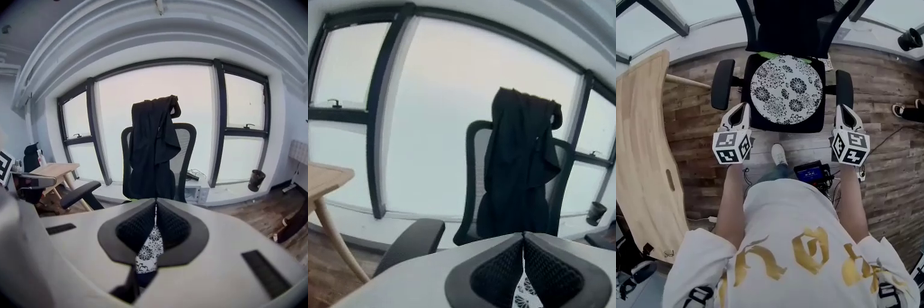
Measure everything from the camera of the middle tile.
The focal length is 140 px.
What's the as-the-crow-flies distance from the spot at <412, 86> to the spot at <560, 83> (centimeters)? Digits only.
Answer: 121.0
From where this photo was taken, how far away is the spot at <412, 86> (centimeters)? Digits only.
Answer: 100.4
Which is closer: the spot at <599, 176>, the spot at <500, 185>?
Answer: spot at <500, 185>
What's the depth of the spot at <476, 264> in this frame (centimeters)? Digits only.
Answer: 6.2
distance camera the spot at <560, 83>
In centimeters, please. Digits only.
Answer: 93.2
